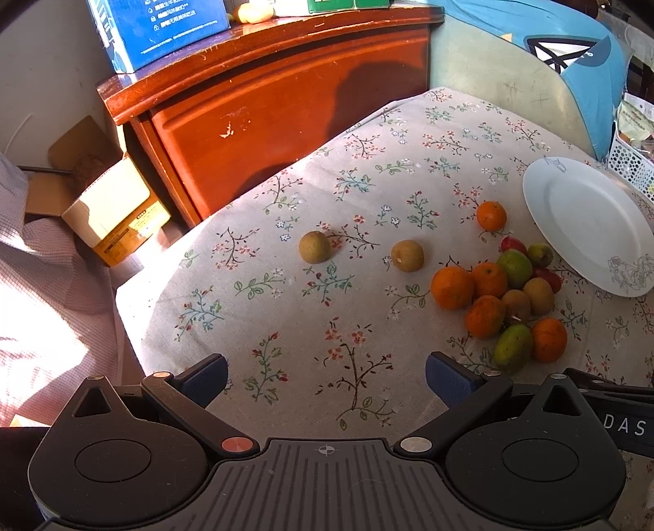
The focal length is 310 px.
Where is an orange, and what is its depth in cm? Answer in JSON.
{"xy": [453, 284], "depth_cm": 20.8}
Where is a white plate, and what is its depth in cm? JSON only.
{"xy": [584, 214], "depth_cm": 25.3}
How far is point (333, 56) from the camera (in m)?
0.295
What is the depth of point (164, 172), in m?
0.280
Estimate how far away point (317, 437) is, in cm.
18.2
